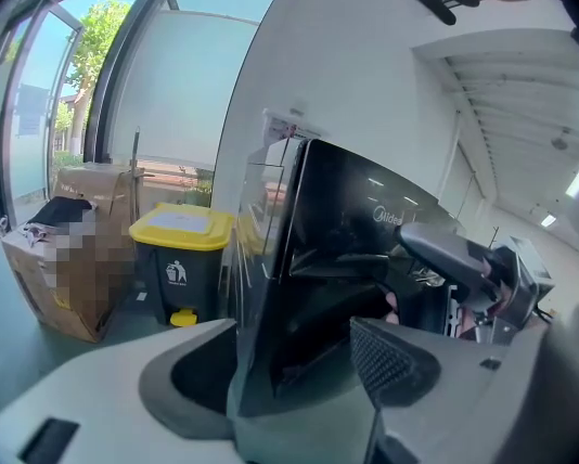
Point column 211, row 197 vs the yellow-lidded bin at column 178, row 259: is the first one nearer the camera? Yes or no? No.
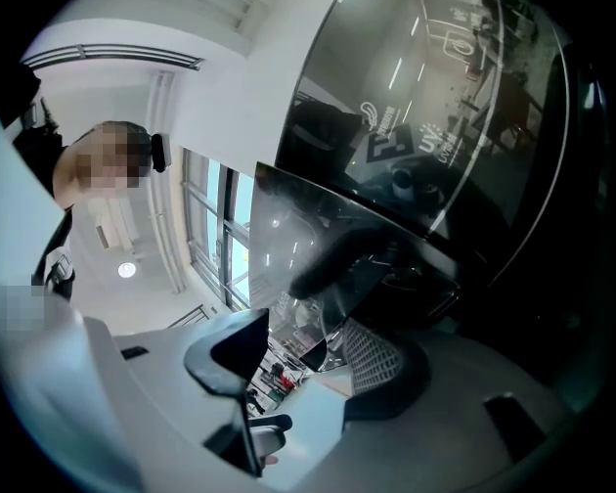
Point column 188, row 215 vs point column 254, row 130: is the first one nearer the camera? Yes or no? No.
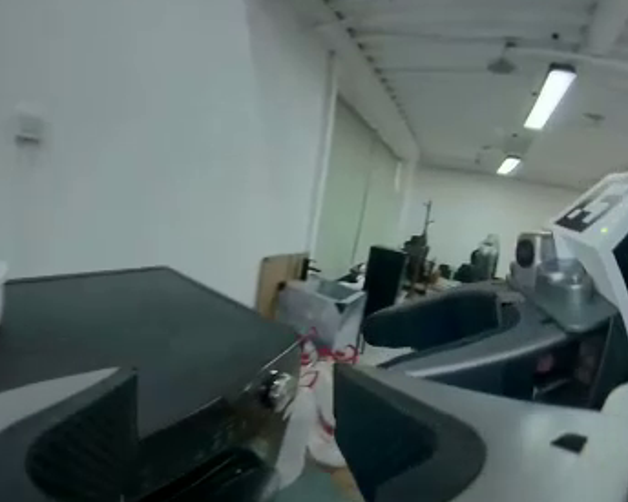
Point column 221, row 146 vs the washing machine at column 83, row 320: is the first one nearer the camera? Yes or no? No.
